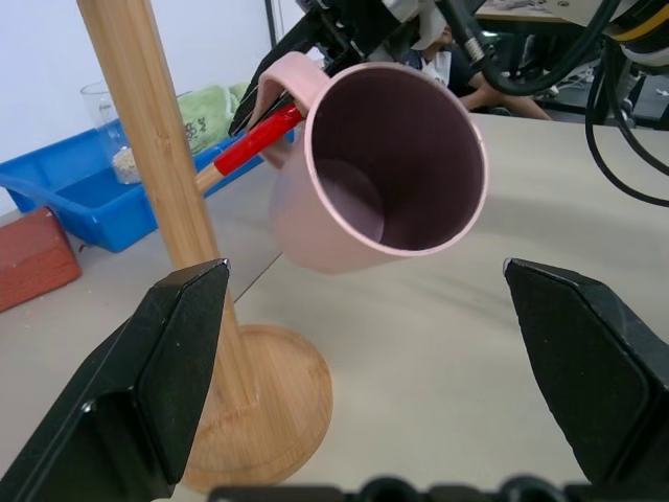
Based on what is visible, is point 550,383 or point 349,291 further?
point 349,291

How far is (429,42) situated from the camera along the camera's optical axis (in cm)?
23.1

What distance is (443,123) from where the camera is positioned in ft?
0.605

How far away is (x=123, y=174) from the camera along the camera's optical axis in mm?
572

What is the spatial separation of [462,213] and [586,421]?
0.385ft

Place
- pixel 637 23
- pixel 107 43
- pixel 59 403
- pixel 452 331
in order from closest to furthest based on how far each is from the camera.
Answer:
pixel 59 403 → pixel 107 43 → pixel 637 23 → pixel 452 331

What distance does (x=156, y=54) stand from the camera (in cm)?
15.5

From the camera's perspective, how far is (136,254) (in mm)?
447

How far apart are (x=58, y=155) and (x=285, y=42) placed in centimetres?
45.9

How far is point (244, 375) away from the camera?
0.862 feet

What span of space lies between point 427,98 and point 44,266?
39.0cm

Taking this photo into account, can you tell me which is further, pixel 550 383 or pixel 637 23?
pixel 637 23

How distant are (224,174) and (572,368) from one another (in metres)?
0.162

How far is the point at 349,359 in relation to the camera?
0.314 meters

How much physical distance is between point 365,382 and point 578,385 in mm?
235

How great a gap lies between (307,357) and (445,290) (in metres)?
0.136

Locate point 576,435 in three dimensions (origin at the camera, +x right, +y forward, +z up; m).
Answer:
(0.044, 0.074, -0.034)

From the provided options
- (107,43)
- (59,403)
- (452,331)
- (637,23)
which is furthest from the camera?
(452,331)

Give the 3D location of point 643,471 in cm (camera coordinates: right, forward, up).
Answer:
(4.6, 6.0, -3.3)

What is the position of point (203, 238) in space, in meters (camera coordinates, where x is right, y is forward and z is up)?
(-0.063, 0.200, 0.006)

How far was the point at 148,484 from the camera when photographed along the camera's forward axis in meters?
0.066

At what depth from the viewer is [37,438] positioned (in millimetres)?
54

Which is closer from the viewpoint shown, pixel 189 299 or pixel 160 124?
pixel 189 299
